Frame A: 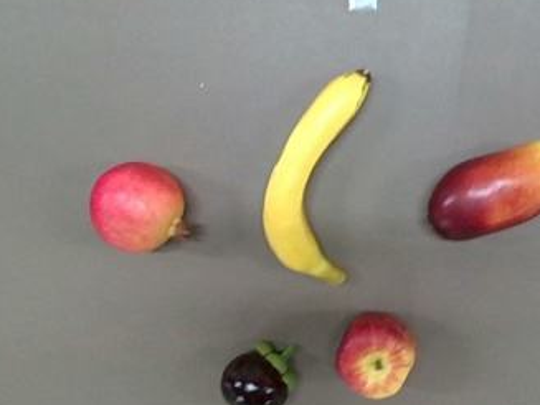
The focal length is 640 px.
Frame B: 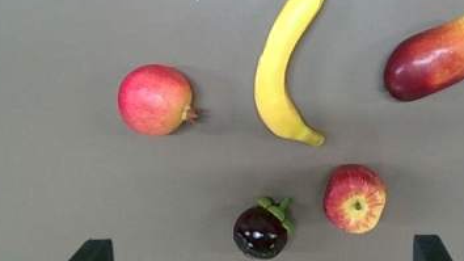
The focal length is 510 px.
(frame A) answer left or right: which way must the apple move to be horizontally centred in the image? left
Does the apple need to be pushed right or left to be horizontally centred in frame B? left
